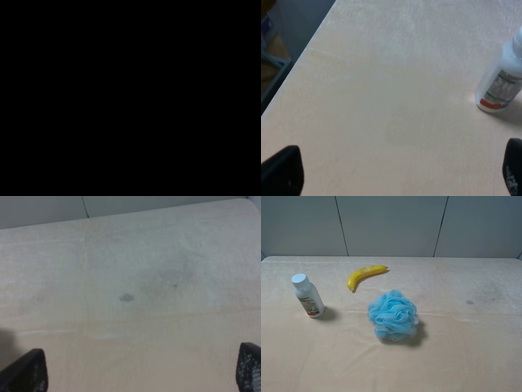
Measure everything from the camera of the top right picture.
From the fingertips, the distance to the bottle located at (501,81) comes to 29 cm.
